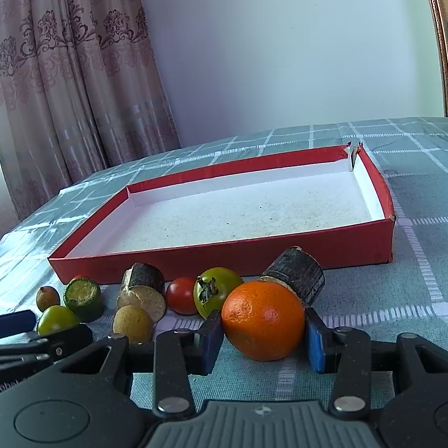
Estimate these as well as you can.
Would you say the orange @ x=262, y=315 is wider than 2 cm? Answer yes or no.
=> Yes.
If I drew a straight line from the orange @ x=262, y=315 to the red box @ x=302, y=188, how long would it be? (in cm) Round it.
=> 24 cm.
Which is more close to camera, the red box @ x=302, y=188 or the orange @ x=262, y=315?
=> The orange.
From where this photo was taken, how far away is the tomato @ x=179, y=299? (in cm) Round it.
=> 19 cm.
